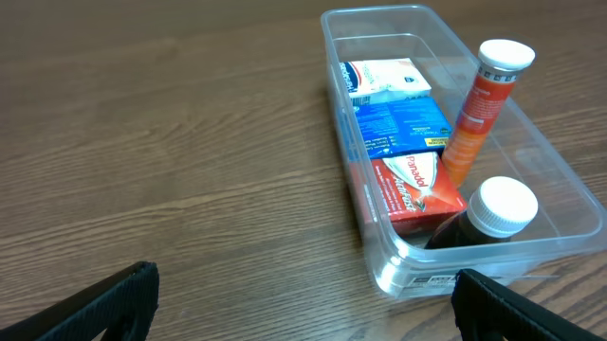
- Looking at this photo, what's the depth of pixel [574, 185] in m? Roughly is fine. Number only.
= 0.19
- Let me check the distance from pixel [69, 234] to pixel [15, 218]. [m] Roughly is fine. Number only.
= 0.07
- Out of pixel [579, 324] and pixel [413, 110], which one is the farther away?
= pixel [413, 110]
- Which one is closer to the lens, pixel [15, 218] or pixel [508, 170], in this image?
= pixel [508, 170]
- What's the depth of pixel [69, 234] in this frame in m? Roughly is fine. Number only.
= 0.29
